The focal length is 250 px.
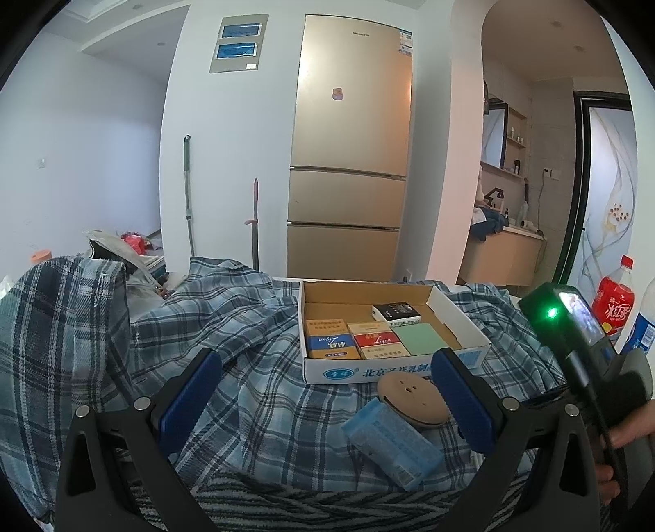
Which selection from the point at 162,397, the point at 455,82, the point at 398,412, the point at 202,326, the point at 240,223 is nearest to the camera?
the point at 162,397

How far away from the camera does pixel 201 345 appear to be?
0.851 ft

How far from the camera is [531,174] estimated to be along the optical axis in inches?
60.91

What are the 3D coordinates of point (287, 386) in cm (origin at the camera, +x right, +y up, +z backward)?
(-4.2, -12.7, -24.2)

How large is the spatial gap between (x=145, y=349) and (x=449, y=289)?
1.869ft

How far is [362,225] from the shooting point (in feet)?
3.723

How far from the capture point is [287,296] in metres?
0.426

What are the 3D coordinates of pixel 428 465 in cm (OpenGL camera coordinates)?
(7.2, -14.0, -12.6)

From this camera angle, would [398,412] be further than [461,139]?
No

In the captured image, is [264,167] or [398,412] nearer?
[398,412]

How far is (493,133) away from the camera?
1543 millimetres

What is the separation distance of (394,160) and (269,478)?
3.808 ft

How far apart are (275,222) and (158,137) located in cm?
270.8

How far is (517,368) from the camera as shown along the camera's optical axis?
0.273m

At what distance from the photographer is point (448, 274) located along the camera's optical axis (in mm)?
1386

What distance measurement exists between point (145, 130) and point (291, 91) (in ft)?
8.080

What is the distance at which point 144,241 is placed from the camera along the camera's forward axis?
7.854 feet

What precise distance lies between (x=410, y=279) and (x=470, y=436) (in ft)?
5.130

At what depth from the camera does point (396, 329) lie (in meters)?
0.344

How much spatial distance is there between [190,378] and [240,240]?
5.358 ft

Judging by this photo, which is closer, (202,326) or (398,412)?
(398,412)

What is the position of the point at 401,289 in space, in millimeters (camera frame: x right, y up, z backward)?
(128, -40, -424)

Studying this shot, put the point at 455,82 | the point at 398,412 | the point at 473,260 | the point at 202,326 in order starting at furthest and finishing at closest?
1. the point at 473,260
2. the point at 455,82
3. the point at 202,326
4. the point at 398,412
